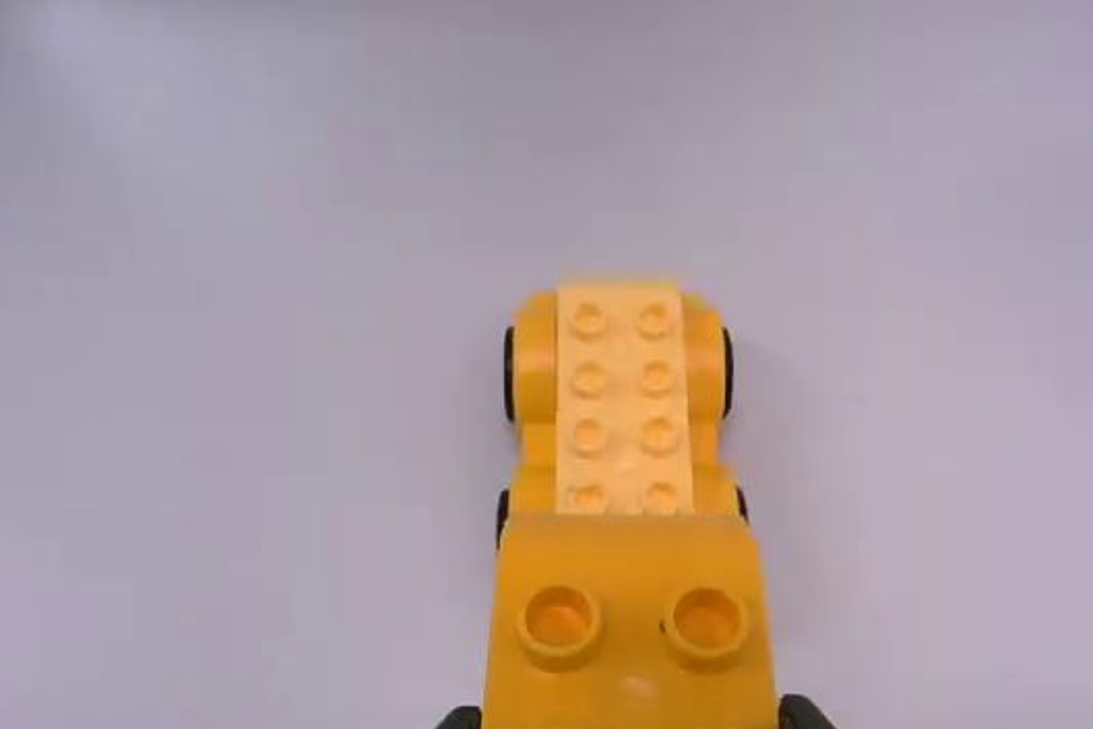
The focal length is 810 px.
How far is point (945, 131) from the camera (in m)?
0.29
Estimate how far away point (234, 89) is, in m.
0.28
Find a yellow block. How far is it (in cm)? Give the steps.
Position in the image: (622, 416)
Edges: (556, 398), (686, 398)
Apparent size = 686 − 556 = 130 px
Real size ≈ 3.1 cm
Distance from the camera = focal length × real size / apparent size = 810 × 3.1 / 130 = 19.3 cm
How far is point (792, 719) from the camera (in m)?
0.09
